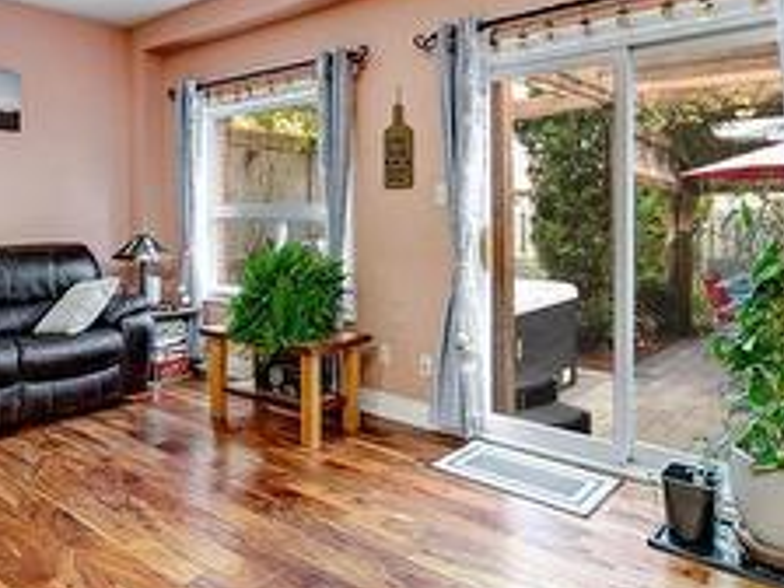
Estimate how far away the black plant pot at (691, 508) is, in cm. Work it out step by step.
Edge pixels: (688, 463), (688, 550)
Actual size ≈ 29.6 cm
Apparent size = 550 - 463 = 87 px
Focal length ≈ 670 px
Depth = focal length * actual size / apparent size = 670 * 29.6 / 87 = 228.0 cm
